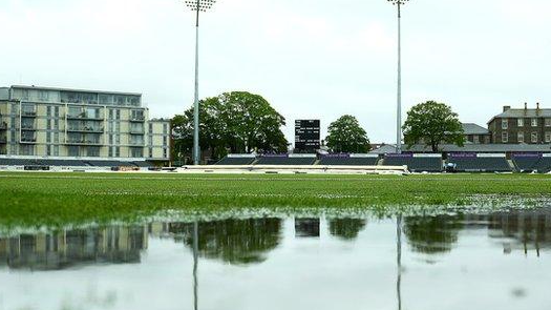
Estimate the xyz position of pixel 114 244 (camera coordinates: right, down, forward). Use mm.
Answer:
(-3068, 1705, 13650)

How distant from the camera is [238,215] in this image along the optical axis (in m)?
20.9

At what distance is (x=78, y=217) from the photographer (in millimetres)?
19237

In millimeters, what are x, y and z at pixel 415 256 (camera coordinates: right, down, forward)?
(2432, 1773, 12386)

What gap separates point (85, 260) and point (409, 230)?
27.5 ft

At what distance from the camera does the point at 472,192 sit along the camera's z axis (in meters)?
40.5

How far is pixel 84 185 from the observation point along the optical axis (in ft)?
157

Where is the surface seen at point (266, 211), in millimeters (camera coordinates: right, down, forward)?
(-305, 1834, 23044)

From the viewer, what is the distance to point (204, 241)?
14445 mm

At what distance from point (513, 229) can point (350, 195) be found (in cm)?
1769

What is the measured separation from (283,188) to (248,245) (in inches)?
1233

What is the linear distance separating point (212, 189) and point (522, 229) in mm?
26153

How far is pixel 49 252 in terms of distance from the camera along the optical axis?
12.3 metres

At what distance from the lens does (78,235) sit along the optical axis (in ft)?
48.7

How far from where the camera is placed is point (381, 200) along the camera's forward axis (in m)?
31.0

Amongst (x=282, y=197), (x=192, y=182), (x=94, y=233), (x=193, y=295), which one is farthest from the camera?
(x=192, y=182)

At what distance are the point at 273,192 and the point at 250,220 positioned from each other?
729 inches

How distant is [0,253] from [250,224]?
7547 millimetres

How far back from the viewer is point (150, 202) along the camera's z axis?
2745 cm

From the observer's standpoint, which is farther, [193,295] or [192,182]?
[192,182]

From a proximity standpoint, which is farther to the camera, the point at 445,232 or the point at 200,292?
the point at 445,232

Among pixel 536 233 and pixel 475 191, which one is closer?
pixel 536 233

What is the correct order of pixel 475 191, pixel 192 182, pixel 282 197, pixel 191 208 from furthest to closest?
pixel 192 182 > pixel 475 191 > pixel 282 197 > pixel 191 208
